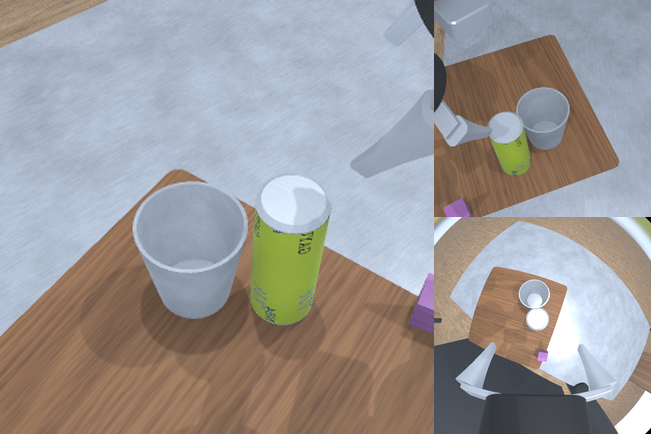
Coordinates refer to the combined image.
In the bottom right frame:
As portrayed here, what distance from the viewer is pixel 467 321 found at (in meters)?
0.978

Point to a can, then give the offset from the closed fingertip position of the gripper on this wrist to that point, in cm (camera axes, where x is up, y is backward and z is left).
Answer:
(537,319), offset (4.1, -10.1, 0.4)

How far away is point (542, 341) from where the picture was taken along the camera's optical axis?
0.350 meters

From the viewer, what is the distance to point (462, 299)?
323 millimetres

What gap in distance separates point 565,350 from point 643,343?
0.636 m

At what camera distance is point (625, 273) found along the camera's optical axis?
3.684ft

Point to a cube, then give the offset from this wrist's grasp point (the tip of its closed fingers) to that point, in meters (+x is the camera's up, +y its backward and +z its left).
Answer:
(542,355), offset (-0.078, -0.206, -0.008)

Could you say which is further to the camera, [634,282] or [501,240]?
[634,282]

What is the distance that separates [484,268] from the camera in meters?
0.326

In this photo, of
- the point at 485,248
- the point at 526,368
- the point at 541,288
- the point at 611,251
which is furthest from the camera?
the point at 611,251

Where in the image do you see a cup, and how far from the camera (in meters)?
(534, 294), 0.340 meters

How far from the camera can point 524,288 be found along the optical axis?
0.898 feet

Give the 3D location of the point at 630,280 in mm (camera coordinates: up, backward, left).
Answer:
(856, -1134, -1729)

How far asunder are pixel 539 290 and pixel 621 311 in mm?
432

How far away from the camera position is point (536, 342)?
34.9cm

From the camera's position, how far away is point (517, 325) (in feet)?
1.125

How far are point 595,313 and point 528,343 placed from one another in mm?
300

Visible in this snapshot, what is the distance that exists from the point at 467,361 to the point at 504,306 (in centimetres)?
52.8

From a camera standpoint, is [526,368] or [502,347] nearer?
[502,347]

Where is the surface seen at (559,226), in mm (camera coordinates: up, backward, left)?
(1766, -1024, -338)
